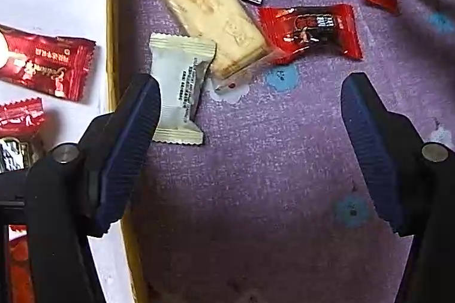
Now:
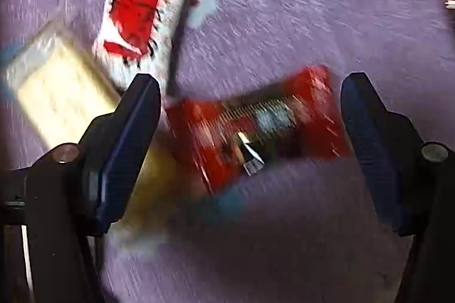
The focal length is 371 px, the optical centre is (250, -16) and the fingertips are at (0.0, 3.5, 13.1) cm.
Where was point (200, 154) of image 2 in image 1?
[278, 37]
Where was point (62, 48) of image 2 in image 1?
out of view
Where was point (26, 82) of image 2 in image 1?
out of view
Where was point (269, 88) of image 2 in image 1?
[320, 8]
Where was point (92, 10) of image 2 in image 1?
out of view
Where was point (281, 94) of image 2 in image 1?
[329, 11]
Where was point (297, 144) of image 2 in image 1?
[336, 37]
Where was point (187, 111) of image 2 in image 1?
[273, 12]
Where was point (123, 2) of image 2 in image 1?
out of view
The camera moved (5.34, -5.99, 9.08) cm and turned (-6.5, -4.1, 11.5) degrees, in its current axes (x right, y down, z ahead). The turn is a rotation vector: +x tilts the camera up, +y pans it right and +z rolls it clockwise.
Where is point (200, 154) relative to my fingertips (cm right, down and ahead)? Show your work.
Same point in image 1: (278, 37)
Lens distortion: too large to triangulate
Depth by eye ≈ 12.1 cm
Right of the camera ≈ -1.8 cm
Down from the camera ≈ 6.1 cm
Offset = (right, down, depth) - fingertips = (-1.8, 6.1, 12.1) - (0.0, 3.5, 13.1) = (-1.8, 2.6, -1.0) cm
Is that point where the fingertips would close? no
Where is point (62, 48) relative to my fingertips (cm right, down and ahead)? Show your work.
Same point in image 1: out of view, so can't triangulate
Depth by eye ≈ 12.7 cm
Right of the camera ≈ -7.2 cm
Down from the camera ≈ 2.5 cm
Offset = (right, down, depth) - fingertips = (-7.2, 2.5, 12.7) - (0.0, 3.5, 13.1) = (-7.2, -1.0, -0.4) cm
Is that point where the fingertips would close? no
